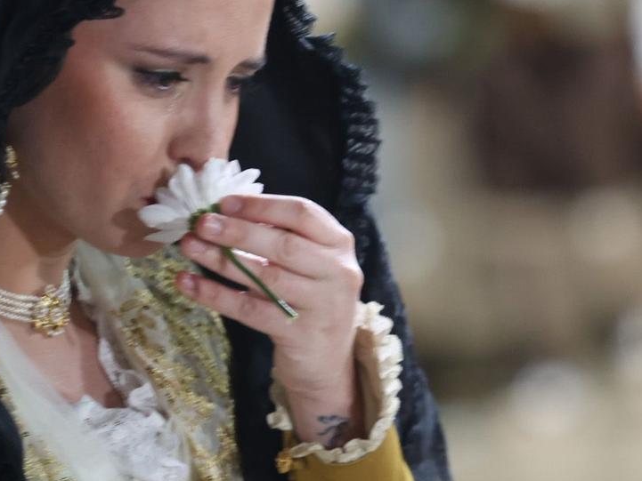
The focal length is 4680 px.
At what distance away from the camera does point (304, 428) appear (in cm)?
378

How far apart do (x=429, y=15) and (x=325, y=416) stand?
1164cm

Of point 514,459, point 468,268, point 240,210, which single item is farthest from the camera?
point 468,268

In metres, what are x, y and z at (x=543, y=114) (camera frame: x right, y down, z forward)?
(0.70, -0.40, 14.76)

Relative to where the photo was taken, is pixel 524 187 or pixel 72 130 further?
pixel 524 187

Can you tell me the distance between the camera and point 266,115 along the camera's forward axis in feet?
13.3

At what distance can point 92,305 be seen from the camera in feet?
13.4

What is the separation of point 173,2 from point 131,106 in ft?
0.31

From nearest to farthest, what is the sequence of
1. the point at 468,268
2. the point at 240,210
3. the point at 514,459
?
the point at 240,210, the point at 514,459, the point at 468,268

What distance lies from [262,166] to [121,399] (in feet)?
0.78

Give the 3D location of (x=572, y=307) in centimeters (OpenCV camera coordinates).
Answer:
(83, 22, 1544)

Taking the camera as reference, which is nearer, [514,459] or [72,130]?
[72,130]

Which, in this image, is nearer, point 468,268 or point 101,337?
point 101,337

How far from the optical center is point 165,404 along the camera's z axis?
3981 mm

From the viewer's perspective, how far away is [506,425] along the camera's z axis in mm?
14669

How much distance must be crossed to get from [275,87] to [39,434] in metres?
0.46

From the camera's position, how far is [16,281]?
3.86 meters

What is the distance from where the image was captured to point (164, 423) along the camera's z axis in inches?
155

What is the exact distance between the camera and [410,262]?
18032 mm

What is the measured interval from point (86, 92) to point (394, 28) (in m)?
11.4

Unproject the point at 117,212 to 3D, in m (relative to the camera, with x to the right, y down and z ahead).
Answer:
(-0.16, -0.02, 3.69)

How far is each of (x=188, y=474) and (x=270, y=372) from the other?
0.74 feet

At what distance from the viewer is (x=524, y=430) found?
47.6ft
